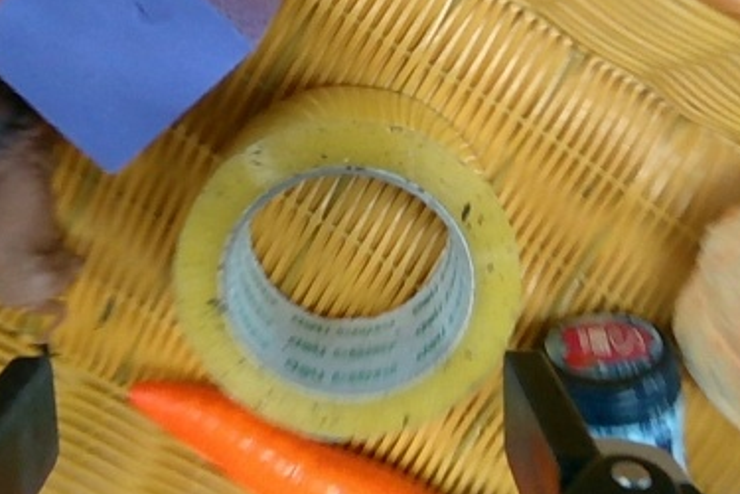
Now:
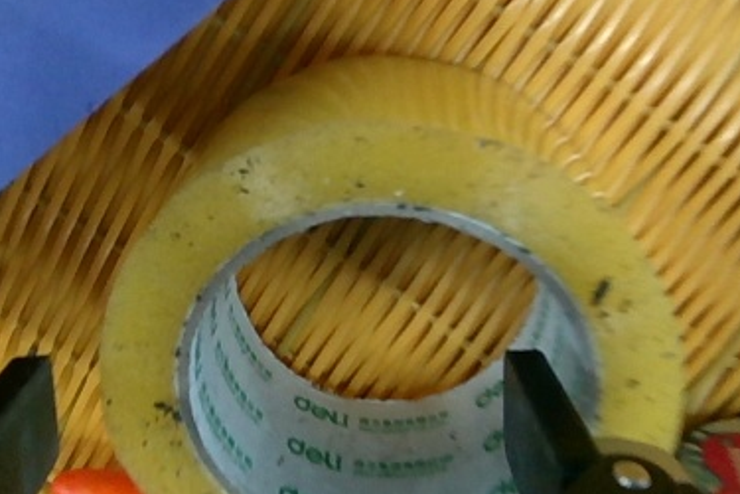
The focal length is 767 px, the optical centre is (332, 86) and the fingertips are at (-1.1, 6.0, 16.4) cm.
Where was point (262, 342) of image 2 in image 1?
[270, 283]
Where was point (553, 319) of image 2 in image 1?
[454, 246]
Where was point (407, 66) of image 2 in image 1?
[353, 90]
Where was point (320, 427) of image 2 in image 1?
[311, 333]
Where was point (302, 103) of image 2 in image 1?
[287, 114]
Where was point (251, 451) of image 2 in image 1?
[266, 339]
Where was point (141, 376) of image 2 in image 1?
[198, 283]
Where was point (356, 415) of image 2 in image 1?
[334, 327]
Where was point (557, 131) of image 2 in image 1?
[452, 129]
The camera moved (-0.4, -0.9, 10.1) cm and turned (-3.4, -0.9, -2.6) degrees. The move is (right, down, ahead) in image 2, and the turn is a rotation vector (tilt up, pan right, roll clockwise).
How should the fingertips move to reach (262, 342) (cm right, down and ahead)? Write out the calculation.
In image 1: (270, 283)
Lens distortion: small
Corrected for the turn = (270, 283) rotated by (3.4, 0.9, 2.6) degrees = (275, 232)
Shift in y = 232 - 342 = -110 px
Pixels from centre = 232 - 86 = 146 px
Depth = (focal length · move down - pixels from centre · move ahead) / shift = (767 · (-0.9) - 146 · 10.1) / (-110) = (-690.3 - 1474.6) / (-110) = -2164.9 / (-110) = 19.7 cm
Right of the camera = (x - centre x) · depth / focal length = (262 - 332) · 19.7 / 767 = -1.8 cm
Down from the camera = (y - centre y) · depth / focal length = (342 - 86) · 19.7 / 767 = 6.6 cm
From the fingertips = (right, down, depth) - fingertips = (-1.8, 6.6, 19.7) - (-1.1, 6.0, 16.4) = (-0.7, 0.6, 3.3) cm
Would the fingertips close on that exact spot? no
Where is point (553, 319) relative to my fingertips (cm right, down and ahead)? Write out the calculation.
In image 1: (454, 246)
Lens distortion: small
Corrected for the turn = (454, 246) rotated by (3.4, 0.9, 2.6) degrees = (459, 205)
Shift in y = 205 - 319 = -114 px
Pixels from centre = 205 - 86 = 119 px
Depth = (focal length · move down - pixels from centre · move ahead) / shift = (767 · (-0.9) - 119 · 10.1) / (-114) = (-690.3 - 1201.9) / (-114) = -1892.2 / (-114) = 16.6 cm
Right of the camera = (x - centre x) · depth / focal length = (553 - 332) · 16.6 / 767 = 4.8 cm
Down from the camera = (y - centre y) · depth / focal length = (319 - 86) · 16.6 / 767 = 5.0 cm
From the fingertips = (right, down, depth) - fingertips = (4.8, 5.0, 16.6) - (-1.1, 6.0, 16.4) = (5.9, -1.0, 0.2) cm
Would the fingertips close on that exact spot? no
